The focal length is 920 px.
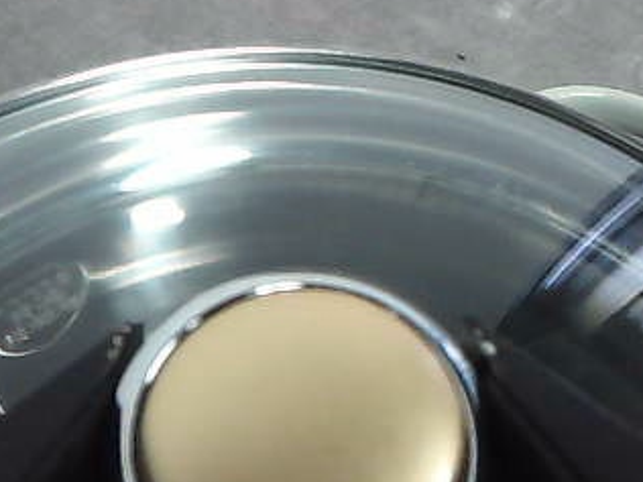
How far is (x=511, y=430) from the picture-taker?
0.104 metres

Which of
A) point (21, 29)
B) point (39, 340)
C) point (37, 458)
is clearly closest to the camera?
point (37, 458)

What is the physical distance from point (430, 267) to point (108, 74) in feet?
0.226

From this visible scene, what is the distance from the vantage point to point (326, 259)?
16.7 centimetres

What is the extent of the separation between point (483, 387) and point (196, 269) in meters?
0.069

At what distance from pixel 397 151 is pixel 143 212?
0.157 feet

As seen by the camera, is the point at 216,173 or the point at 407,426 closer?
the point at 407,426

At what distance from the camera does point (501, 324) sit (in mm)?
163

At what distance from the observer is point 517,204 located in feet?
0.545

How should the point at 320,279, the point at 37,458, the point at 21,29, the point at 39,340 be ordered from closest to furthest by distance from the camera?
1. the point at 37,458
2. the point at 320,279
3. the point at 39,340
4. the point at 21,29

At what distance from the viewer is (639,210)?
0.164 meters

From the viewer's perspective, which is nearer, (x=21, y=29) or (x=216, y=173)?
(x=216, y=173)

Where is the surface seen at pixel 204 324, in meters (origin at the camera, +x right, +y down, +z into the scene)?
(-0.014, 0.010, 0.108)

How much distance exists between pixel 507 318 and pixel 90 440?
0.084 m

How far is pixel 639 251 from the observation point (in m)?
0.162

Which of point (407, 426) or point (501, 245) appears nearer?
point (407, 426)

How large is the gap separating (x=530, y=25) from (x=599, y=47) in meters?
0.034

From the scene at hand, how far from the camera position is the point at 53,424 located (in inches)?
3.95

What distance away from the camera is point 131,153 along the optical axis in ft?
0.550

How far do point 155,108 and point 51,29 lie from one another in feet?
0.960

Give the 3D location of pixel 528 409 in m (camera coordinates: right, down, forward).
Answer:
(0.023, 0.018, 0.104)

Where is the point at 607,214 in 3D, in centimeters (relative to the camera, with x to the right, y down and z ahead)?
(5.0, -0.5, 16.4)

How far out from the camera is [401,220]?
168 mm
